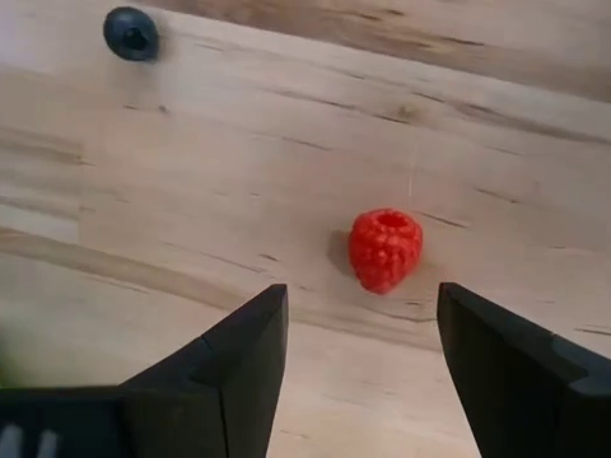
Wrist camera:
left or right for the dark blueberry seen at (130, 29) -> left
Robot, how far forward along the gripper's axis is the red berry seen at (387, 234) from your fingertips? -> 1.8 centimeters
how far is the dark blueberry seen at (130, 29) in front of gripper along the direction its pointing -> 4.0 centimeters
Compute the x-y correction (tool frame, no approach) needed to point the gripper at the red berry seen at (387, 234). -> right by 0.7 centimeters; up by 1.2 centimeters
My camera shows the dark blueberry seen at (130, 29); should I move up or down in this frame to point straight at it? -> up
